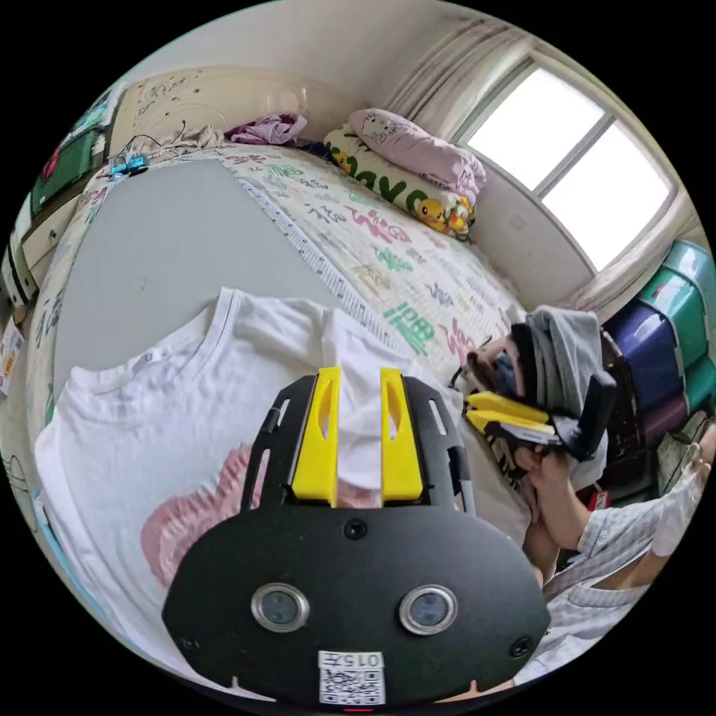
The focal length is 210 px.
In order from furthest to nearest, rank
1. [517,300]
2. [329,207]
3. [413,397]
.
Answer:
[517,300]
[329,207]
[413,397]

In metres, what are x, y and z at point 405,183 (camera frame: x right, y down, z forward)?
(0.217, -0.884, 0.783)

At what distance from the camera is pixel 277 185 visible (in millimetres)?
510

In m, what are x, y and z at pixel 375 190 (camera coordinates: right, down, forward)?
(0.075, -0.900, 0.860)

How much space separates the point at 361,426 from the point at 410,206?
105.4 cm

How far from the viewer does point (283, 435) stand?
0.253ft

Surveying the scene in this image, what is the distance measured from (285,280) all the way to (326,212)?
360 millimetres

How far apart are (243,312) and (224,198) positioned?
0.422 metres

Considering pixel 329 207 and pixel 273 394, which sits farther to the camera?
pixel 329 207

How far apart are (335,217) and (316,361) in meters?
0.487

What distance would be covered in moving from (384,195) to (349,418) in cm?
111.7

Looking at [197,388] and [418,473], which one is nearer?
[418,473]

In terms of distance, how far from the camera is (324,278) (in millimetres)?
349

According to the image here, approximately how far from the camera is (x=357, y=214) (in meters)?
0.586

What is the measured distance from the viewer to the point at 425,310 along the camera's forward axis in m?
0.442

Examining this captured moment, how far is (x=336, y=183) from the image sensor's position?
0.716 m

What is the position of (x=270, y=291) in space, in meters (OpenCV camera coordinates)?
(-0.135, -0.109, 0.284)

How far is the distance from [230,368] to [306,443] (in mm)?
183

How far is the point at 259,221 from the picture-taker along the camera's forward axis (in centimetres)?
35.8

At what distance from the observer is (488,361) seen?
1.135ft

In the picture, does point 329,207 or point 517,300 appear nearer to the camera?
point 329,207

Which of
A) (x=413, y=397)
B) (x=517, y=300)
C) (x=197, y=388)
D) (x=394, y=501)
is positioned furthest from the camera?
(x=517, y=300)

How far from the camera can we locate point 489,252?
1.209m
